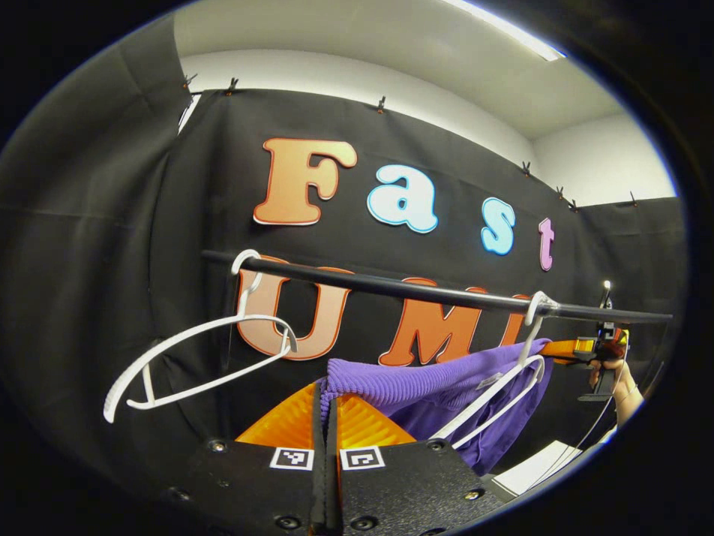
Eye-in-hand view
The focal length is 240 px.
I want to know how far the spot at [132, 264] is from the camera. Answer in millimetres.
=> 396 mm
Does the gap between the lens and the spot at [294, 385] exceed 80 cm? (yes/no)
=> No
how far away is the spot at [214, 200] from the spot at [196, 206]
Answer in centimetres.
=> 5.3 cm
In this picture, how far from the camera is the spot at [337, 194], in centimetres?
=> 60.9 cm
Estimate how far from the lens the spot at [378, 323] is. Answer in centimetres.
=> 61.1 cm
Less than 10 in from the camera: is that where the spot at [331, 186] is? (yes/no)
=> No
